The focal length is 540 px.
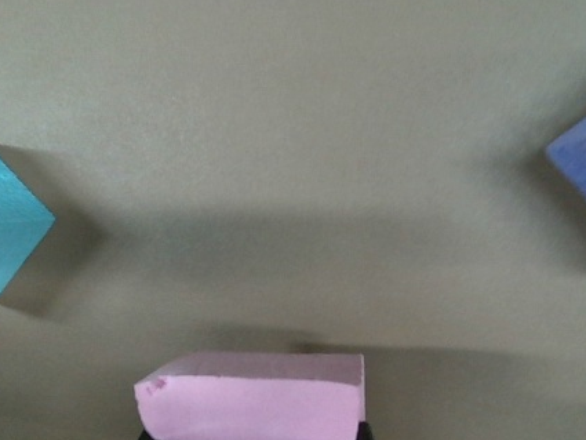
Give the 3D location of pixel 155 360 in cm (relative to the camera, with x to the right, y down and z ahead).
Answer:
(-6.7, 6.8, 25.4)

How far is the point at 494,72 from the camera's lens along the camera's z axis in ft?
0.703

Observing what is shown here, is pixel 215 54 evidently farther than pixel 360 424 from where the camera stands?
Yes

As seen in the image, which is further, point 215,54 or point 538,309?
point 215,54

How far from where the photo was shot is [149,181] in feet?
0.827

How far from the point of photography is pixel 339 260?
0.759 ft

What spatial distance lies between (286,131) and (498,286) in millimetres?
110

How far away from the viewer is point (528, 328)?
0.703 ft

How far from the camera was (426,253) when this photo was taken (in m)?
0.223

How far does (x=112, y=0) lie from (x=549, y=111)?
0.651 feet

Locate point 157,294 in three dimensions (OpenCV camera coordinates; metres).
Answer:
(-0.064, 0.036, 0.253)

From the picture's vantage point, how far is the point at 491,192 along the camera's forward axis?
21.6 cm

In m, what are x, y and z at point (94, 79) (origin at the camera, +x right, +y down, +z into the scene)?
(-0.095, -0.067, 0.257)

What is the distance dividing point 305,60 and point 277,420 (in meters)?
0.154

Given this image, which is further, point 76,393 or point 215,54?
point 76,393

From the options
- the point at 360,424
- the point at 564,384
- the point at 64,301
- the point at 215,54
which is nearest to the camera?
the point at 360,424

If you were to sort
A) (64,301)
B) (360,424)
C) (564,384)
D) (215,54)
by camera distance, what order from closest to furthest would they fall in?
1. (360,424)
2. (564,384)
3. (215,54)
4. (64,301)

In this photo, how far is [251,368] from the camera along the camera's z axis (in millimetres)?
157

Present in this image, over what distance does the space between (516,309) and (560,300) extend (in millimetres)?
17

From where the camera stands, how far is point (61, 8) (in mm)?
260

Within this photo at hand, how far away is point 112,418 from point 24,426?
55mm

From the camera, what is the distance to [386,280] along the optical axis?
22.7cm

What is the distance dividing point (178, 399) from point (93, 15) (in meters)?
0.196
